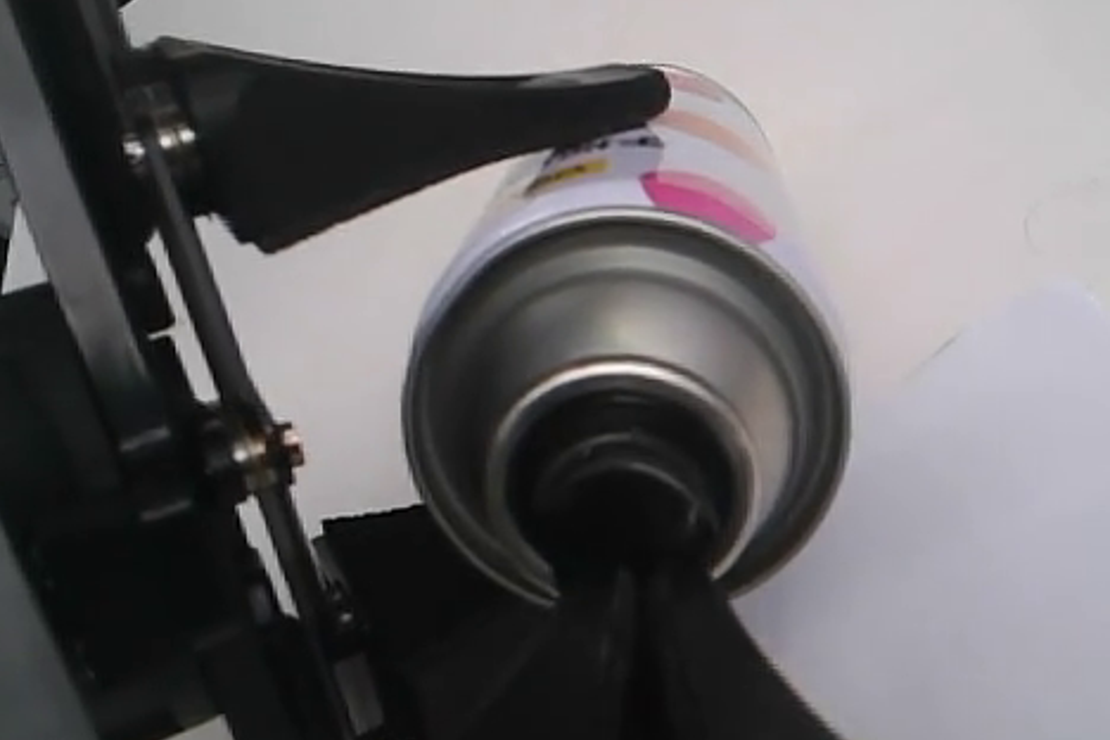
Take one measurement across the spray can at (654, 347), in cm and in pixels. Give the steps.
Physical size ≈ 5.6 cm
Edges: (406, 442), (817, 286)
Size in the image = √((817 − 406)² + (442 − 286)²) = 440 px
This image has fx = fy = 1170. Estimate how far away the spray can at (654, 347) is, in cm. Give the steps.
Depth = focal length × physical size ÷ size in the image = 1170 × 5.6 ÷ 440 = 14.9 cm
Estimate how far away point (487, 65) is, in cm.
49.6
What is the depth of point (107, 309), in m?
0.148
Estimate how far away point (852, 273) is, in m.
0.325
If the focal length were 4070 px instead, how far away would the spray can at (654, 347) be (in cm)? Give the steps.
Depth = focal length × physical size ÷ size in the image = 4070 × 5.6 ÷ 440 = 51.8 cm
